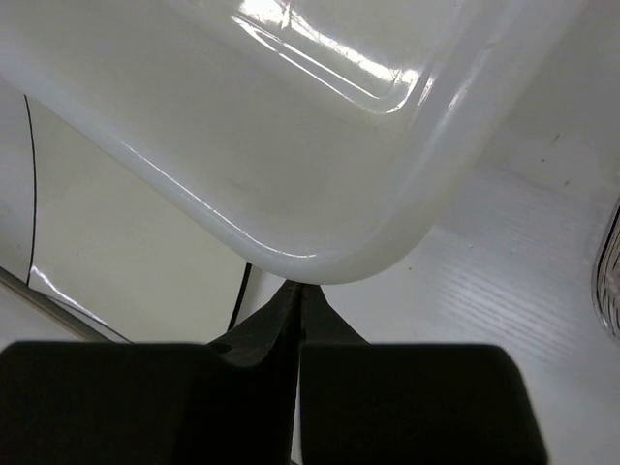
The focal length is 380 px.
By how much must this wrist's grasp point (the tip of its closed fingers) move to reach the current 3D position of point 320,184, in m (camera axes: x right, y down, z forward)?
(0.007, -0.044, 0.064)

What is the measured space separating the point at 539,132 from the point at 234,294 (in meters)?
0.234

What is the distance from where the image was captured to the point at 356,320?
26.9 centimetres

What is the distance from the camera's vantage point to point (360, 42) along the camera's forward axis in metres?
0.202

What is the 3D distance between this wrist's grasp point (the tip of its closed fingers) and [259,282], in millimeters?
147

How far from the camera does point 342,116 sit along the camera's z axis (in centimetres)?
21.6

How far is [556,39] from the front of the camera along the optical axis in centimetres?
17.5

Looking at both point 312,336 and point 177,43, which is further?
point 177,43

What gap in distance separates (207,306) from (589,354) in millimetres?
270

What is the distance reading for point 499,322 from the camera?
0.231 m

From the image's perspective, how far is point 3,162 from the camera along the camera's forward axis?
355 millimetres

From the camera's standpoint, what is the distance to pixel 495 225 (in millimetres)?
213

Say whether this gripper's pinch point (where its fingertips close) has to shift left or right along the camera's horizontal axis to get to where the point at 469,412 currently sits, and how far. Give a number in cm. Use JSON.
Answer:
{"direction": "right", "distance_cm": 1.8}

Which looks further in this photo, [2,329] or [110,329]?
[2,329]

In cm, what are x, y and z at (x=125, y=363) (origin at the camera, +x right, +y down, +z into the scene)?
(-1.7, 1.2, 3.3)

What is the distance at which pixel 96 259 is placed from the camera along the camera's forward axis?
0.352 metres

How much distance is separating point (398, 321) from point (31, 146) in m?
0.346

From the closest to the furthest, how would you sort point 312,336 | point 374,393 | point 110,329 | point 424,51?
1. point 374,393
2. point 312,336
3. point 424,51
4. point 110,329

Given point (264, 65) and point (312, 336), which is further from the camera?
point (264, 65)

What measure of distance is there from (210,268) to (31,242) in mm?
222

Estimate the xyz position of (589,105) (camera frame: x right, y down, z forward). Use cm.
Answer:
(12.9, -5.9, 17.9)

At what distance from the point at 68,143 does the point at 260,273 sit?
0.198 meters

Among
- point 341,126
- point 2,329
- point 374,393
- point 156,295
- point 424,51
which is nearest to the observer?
point 374,393

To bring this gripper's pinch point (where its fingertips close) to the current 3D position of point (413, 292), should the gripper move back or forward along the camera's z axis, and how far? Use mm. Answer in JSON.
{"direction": "forward", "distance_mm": 96}

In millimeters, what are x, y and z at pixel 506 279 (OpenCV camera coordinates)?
(109, 29, 221)

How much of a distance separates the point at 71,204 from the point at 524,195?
36.1 cm

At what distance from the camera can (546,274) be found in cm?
21.1
